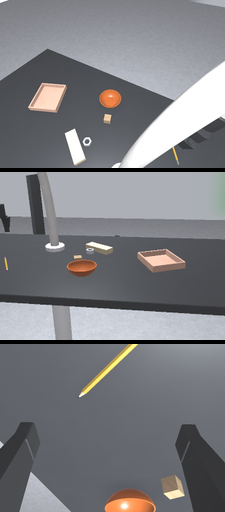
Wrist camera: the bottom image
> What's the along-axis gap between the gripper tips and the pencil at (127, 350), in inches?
Looks like 4.7 in.
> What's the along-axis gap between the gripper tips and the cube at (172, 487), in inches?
Looks like 4.4 in.
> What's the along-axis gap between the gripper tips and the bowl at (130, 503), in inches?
Looks like 5.3 in.
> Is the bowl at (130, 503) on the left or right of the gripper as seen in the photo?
Right.
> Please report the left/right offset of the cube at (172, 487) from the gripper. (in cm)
Should be 12.2 cm to the right.
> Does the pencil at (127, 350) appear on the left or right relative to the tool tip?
Right, as far as I can tell.
